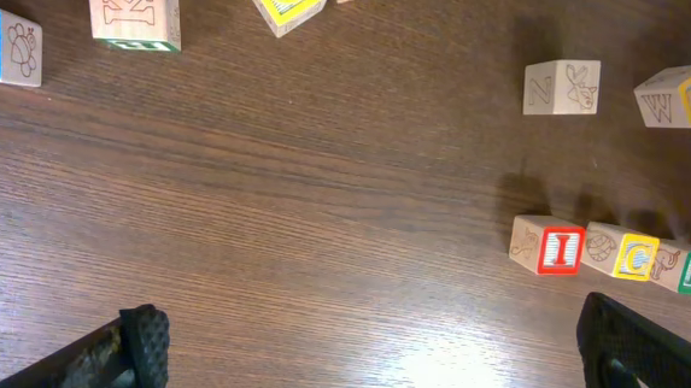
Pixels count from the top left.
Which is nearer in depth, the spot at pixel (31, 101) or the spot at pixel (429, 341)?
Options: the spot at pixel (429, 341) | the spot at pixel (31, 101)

the spot at pixel (31, 101)

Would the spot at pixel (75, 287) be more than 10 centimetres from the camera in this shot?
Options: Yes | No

Yes

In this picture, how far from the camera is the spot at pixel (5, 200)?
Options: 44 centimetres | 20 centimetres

20 centimetres

